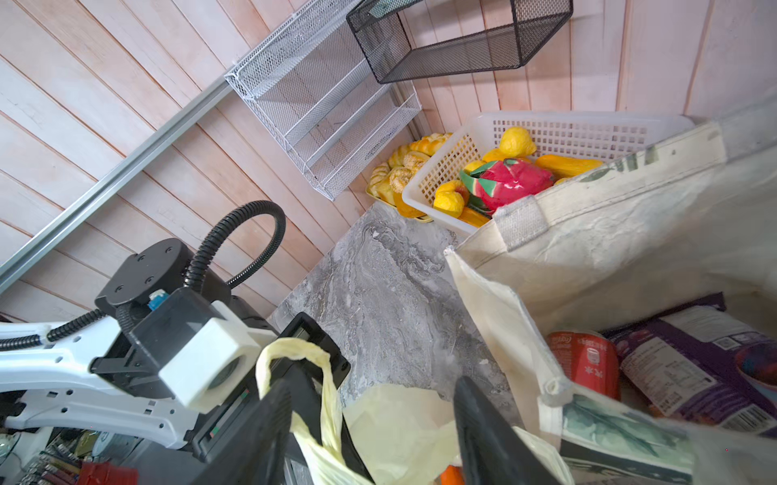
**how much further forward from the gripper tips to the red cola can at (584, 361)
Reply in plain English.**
The approach-axis offset between the TCP and the red cola can at (584, 361) is 5.5 inches.

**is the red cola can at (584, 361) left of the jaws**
Nope.

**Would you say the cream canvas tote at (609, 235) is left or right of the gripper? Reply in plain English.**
The cream canvas tote at (609, 235) lies to the gripper's right.

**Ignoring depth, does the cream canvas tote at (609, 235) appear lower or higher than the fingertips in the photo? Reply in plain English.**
In the photo, the cream canvas tote at (609, 235) appears higher than the fingertips.

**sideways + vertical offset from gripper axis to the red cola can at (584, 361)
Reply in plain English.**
Aligning the claw with the red cola can at (584, 361) in the gripper's own frame takes 9.2 inches right and 6.1 inches down.

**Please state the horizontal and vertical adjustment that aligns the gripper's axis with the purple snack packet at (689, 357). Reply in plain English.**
In the gripper frame, pointing the fingers straight at the purple snack packet at (689, 357) calls for a shift of 11.9 inches right and 4.8 inches down.

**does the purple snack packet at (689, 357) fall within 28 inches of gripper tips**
Yep.

